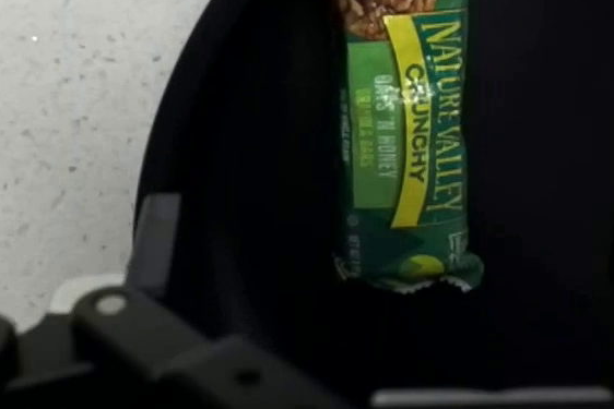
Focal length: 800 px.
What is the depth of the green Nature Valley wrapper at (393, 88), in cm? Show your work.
True span ≈ 3.6 cm
Opposite edges: (341, 91), (464, 86)
Apparent span = √((464 - 341)² + (91 - 86)²) = 123 px
Distance = focal length × true span / apparent span = 800 × 3.6 / 123 = 23.4 cm
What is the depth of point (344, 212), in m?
0.247
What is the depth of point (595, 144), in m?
0.263
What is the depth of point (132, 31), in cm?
25.5
